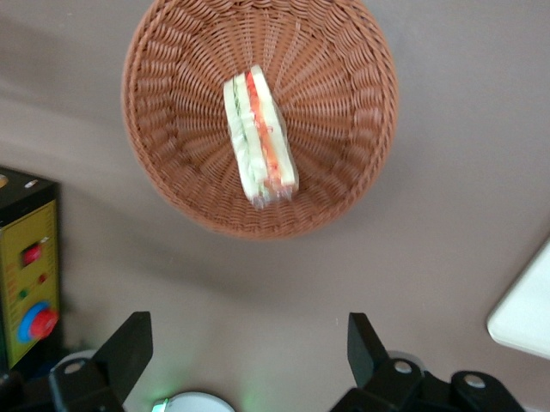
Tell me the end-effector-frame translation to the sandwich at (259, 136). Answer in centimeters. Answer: It's 0.4 centimeters left, 9.6 centimeters up and 17.5 centimeters forward.
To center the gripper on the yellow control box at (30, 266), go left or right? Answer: I'd say left.
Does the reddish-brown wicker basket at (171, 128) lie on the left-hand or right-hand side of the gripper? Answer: From what I can see, left.
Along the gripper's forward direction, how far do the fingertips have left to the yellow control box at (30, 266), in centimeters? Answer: Roughly 27.7 centimeters.
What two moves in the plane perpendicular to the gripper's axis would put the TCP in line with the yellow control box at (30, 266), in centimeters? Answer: Shift 31.9 centimeters left and 7.0 centimeters down.
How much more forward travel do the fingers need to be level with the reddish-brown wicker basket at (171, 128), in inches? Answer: Close to 10.6 inches.
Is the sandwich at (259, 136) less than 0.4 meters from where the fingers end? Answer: Yep.
